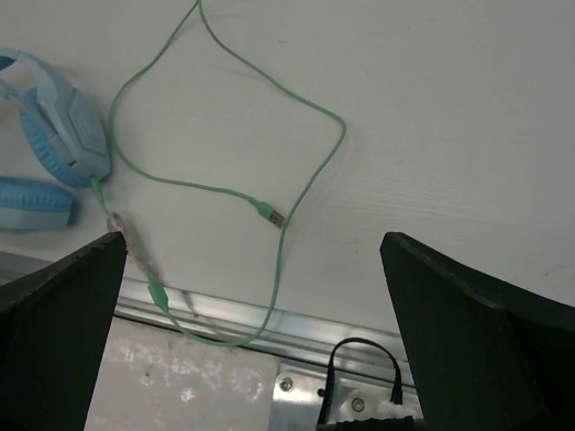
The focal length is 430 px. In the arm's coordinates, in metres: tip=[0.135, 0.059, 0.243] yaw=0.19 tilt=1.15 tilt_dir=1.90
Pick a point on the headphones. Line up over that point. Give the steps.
Headphones: at (62, 125)
Spot straight below the gripper: (339, 273)
Gap right in the picture ≈ -0.249 m
Gap up in the picture ≈ 0.144 m
Picture right, in the arm's axes = (cos(yaw), sin(yaw)) = (cos(0.19), sin(0.19)) = (0.982, 0.189)
Picture up, in the arm's axes = (-sin(yaw), cos(yaw)) = (-0.189, 0.982)
Move = gap right × picture right + gap up × picture up = -0.249 × (0.982, 0.189) + 0.144 × (-0.189, 0.982) = (-0.272, 0.094) m
Goal = tip + move = (0.135, 0.059) + (-0.272, 0.094) = (-0.137, 0.153) m
Distance to move = √((-0.272)² + 0.094²) = 0.288 m
Lined up already (within 0.02 m)? 0.288 ≥ 0.02, so no
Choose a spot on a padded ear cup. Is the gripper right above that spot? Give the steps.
Padded ear cup: at (6, 191)
Spot straight below the gripper: (339, 273)
Gap right in the picture ≈ -0.301 m
Gap up in the picture ≈ 0.080 m
Picture right, in the arm's axes = (cos(yaw), sin(yaw)) = (cos(0.19), sin(0.19)) = (0.982, 0.189)
Picture up, in the arm's axes = (-sin(yaw), cos(yaw)) = (-0.189, 0.982)
Move = gap right × picture right + gap up × picture up = -0.301 × (0.982, 0.189) + 0.080 × (-0.189, 0.982) = (-0.311, 0.022) m
Goal = tip + move = (0.135, 0.059) + (-0.311, 0.022) = (-0.176, 0.081) m
Distance to move = √((-0.311)² + 0.022²) = 0.312 m
Lined up (within 0.02 m)? 0.312 ≥ 0.02, so no
